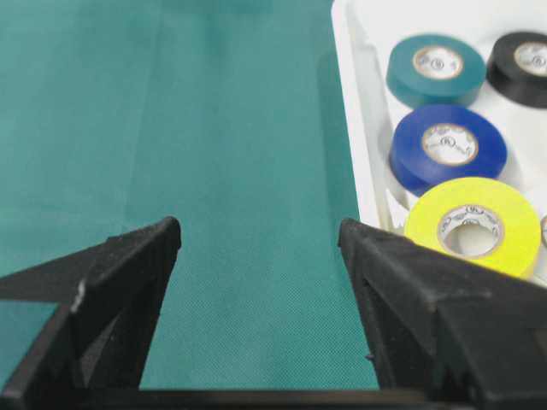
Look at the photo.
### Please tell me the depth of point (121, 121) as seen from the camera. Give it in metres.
Somewhere near 0.412 metres.

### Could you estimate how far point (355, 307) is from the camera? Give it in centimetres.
The depth is 32.6 centimetres.

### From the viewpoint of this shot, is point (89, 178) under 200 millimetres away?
no

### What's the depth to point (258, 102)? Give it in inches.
Looks like 16.7 inches.

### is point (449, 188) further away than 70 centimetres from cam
no

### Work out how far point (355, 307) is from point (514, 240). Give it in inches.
About 3.8 inches.

